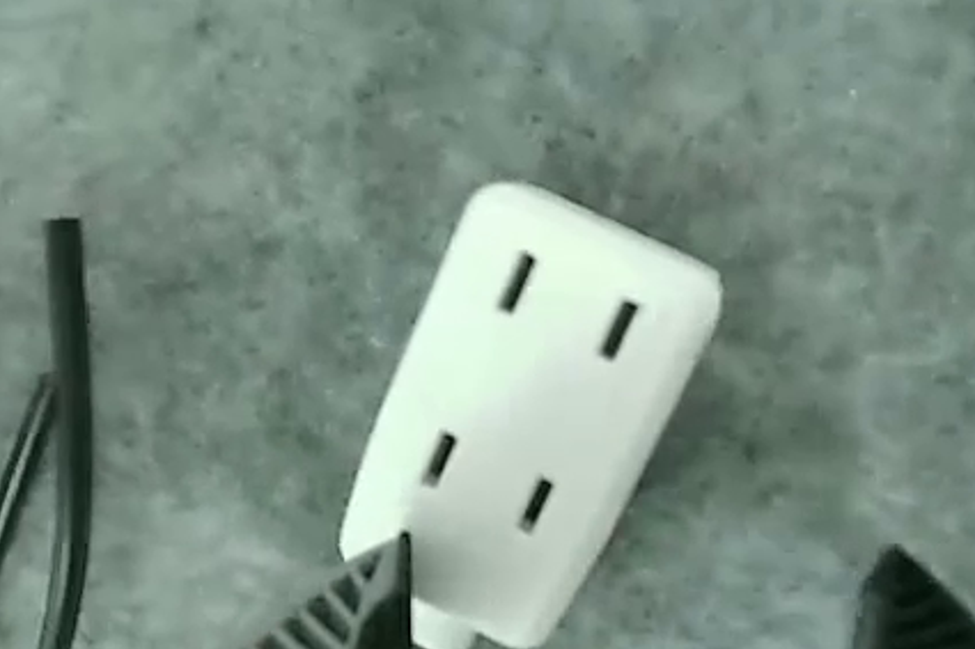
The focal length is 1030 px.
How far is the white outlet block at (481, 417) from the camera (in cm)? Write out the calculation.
True size ≈ 3.0 cm
Edge pixels: (393, 377), (633, 488)
Apparent size = sqrt((633 - 393)^2 + (488 - 377)^2) = 264 px
Distance from the camera = focal length * true size / apparent size = 1030 * 3.0 / 264 = 11.7 cm
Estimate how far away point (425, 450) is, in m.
0.12
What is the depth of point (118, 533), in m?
0.14
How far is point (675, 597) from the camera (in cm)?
13.6
